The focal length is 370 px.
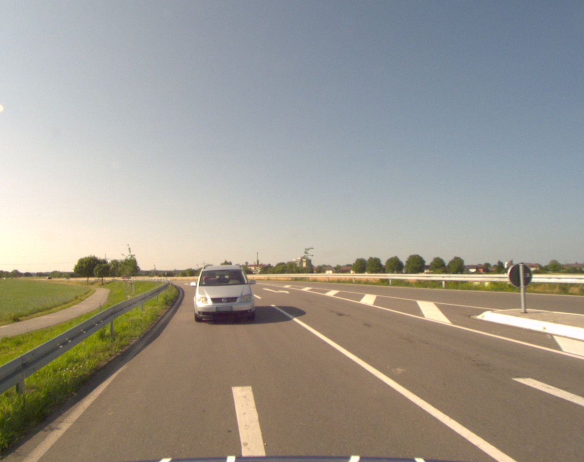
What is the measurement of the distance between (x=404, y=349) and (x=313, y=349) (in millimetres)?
1757

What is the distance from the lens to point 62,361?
4.93 m

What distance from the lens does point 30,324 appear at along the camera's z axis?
1904 cm

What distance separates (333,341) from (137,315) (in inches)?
244

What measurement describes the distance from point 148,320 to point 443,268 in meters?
40.0

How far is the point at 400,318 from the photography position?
446 inches

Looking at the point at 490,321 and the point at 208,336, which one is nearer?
the point at 208,336

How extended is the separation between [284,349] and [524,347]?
4439 mm

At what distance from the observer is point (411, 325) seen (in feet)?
32.8

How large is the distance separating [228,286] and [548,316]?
9.04 metres

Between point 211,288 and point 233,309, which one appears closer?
point 233,309

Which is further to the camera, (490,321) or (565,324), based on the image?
(490,321)

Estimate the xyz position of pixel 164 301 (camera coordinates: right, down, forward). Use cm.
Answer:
(-557, 299, 1489)

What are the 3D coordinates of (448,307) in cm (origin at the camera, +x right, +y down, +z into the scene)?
(529, 270, 1361)

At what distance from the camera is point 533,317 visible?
1005 centimetres

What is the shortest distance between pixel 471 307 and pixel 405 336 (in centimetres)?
591

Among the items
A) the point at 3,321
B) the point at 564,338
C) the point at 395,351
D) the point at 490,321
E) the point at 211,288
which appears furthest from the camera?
the point at 3,321

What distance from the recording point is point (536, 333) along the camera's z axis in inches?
339

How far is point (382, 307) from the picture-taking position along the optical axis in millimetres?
13801

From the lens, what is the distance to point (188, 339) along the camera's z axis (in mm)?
8227

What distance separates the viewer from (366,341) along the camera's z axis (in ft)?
26.2

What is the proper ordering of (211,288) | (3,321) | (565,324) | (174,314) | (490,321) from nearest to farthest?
(565,324) < (490,321) < (211,288) < (174,314) < (3,321)

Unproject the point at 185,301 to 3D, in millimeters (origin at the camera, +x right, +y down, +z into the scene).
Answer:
(-5375, 3457, 17396)
